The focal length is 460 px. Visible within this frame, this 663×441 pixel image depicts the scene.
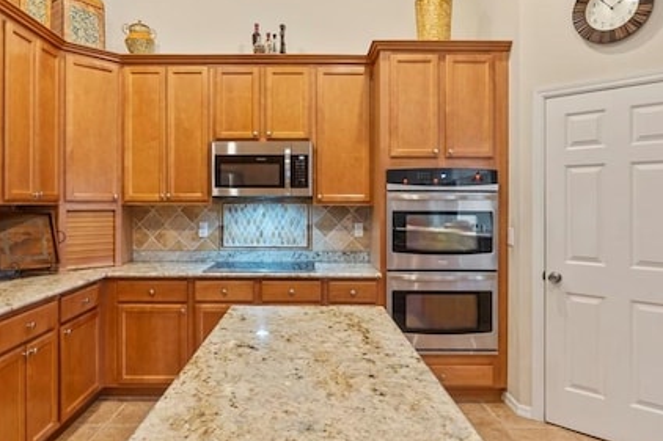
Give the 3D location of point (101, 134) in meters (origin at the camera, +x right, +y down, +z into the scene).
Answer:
(-1.74, -0.65, 3.32)

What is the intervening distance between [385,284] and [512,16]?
208 cm

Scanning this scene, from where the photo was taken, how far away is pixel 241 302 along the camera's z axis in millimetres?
3279

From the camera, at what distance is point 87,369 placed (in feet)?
9.91

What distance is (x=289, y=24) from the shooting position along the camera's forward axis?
381cm

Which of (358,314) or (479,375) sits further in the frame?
(479,375)

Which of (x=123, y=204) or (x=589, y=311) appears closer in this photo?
(x=589, y=311)

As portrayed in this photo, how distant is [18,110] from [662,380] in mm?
4042

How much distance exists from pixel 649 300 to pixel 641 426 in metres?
0.73

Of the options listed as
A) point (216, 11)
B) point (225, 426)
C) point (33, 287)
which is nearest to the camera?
point (225, 426)

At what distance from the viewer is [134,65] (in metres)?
3.43

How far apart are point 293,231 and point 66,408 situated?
1.99m

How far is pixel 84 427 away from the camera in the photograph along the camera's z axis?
290cm

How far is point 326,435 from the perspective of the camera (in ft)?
3.42

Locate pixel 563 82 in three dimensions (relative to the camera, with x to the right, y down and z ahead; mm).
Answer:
(1457, -885, 2974)

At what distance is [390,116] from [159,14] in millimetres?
2177

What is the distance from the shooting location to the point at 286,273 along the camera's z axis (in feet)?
10.8

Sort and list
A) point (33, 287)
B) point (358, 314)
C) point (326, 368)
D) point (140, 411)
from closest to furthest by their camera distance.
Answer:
1. point (326, 368)
2. point (358, 314)
3. point (33, 287)
4. point (140, 411)

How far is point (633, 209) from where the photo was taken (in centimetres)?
278

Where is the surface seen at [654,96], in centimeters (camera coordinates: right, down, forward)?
(179, -70, 266)

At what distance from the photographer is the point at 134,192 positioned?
3507 millimetres

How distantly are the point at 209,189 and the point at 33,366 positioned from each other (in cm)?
164
